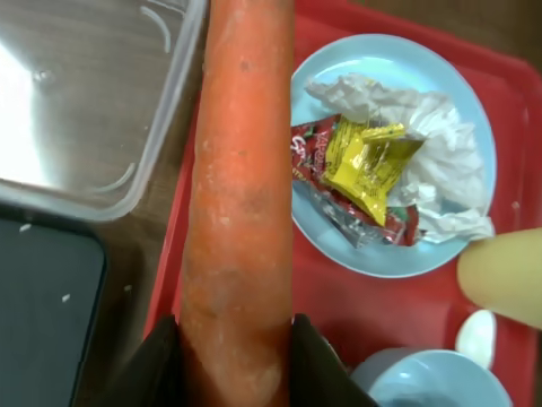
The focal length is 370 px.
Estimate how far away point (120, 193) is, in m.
0.258
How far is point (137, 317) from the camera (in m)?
0.252
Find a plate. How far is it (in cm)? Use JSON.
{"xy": [385, 57], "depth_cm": 28.9}
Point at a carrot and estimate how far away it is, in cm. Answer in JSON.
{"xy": [236, 254], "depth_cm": 8.4}
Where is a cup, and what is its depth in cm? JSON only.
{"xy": [530, 269], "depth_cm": 22.5}
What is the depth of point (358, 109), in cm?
24.1
